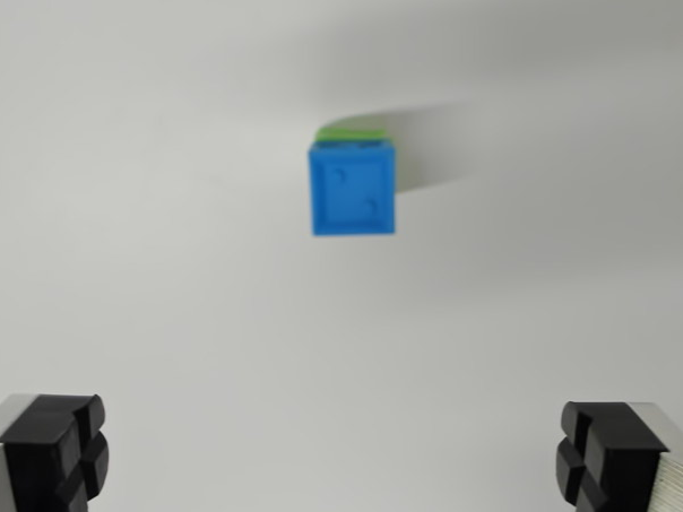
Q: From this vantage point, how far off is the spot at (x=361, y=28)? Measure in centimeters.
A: Roughly 42.8 cm.
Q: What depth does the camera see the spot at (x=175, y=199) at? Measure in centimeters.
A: Roughly 46.6 cm.
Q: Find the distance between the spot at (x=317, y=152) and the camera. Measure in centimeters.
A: Its depth is about 35.2 cm.
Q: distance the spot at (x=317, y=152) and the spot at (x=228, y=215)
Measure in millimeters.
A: It's about 143 mm.
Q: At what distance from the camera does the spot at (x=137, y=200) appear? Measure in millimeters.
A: Somewhere near 468 mm.
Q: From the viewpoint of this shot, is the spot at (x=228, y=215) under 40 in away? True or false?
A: True.
